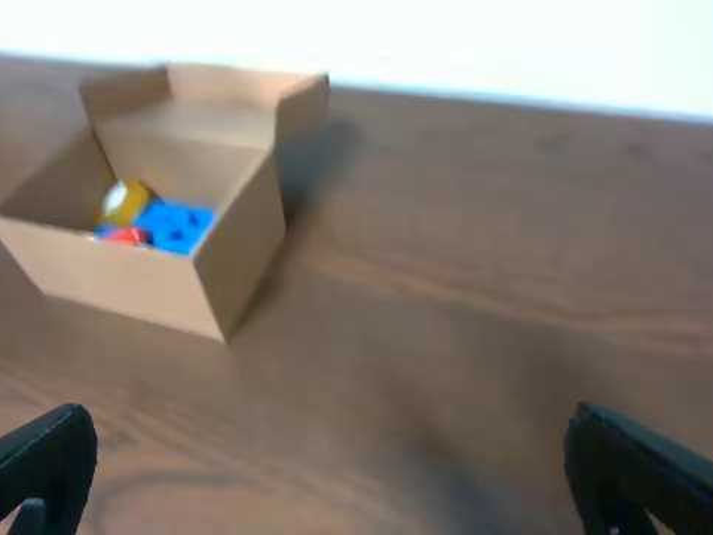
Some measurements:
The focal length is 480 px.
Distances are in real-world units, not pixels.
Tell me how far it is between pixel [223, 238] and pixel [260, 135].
Around 11.3 cm.
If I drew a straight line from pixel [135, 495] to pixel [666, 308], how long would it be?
That's roughly 41.7 cm.
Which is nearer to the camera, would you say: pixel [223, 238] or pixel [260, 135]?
That's pixel [223, 238].
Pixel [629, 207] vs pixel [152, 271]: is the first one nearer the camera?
No
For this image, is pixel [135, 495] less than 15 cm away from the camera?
No
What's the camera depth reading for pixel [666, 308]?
Maybe 39.7 cm.
